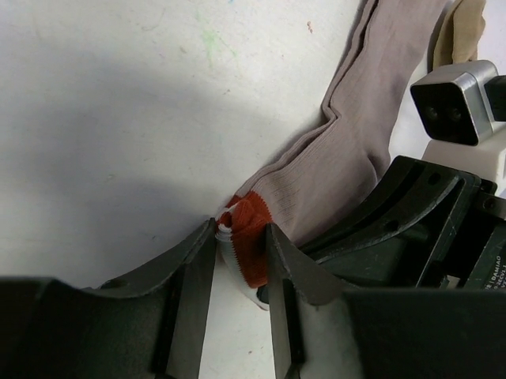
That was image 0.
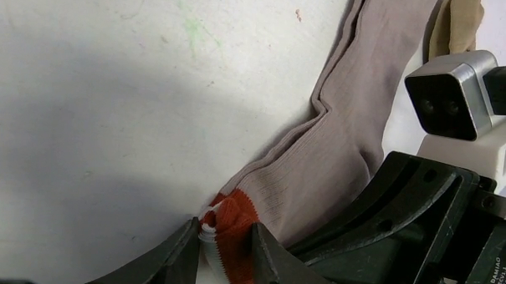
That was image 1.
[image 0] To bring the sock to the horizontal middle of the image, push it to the left.
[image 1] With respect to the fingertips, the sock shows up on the right side of the frame.
